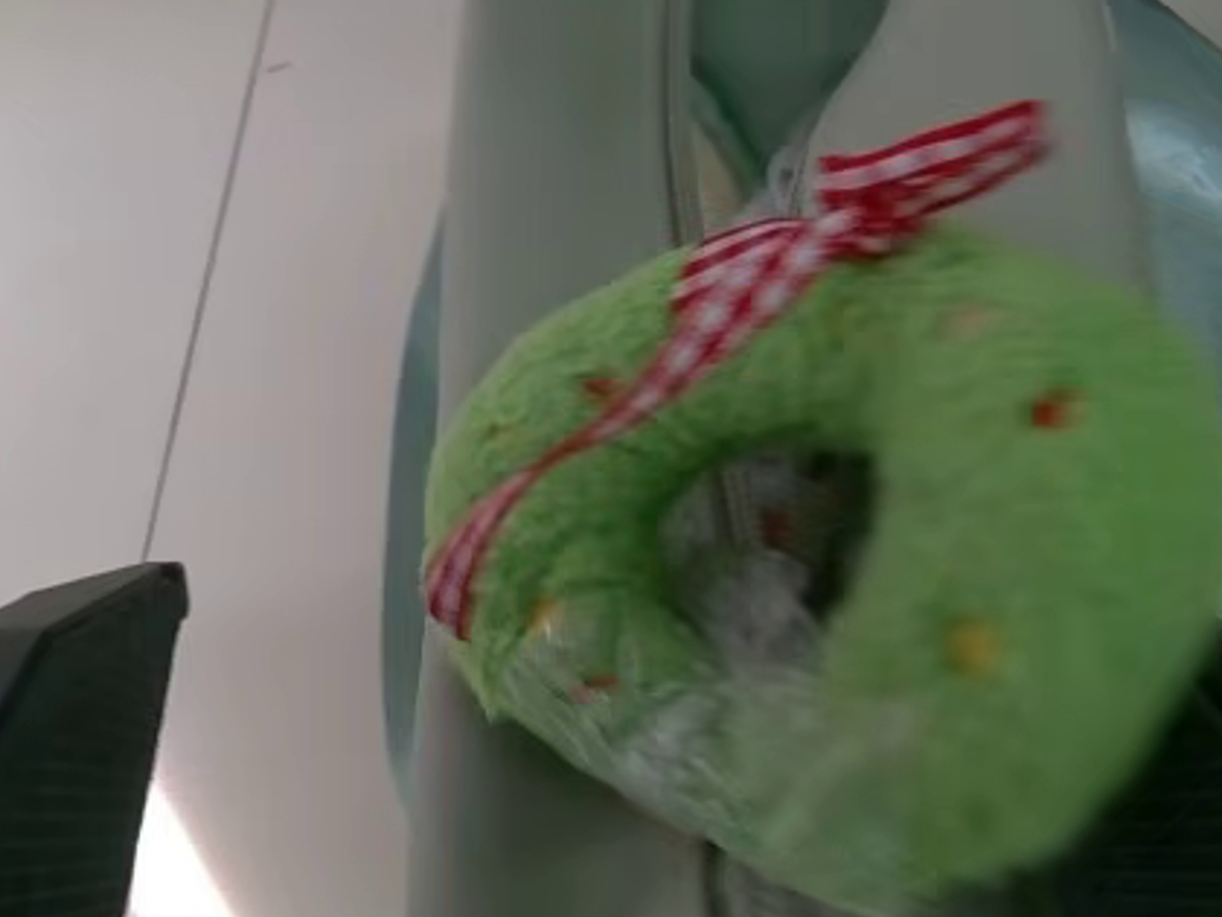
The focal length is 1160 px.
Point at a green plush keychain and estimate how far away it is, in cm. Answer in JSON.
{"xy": [920, 737], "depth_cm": 6.8}
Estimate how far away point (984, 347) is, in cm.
7.1
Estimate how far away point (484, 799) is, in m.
0.095
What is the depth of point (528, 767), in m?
0.094
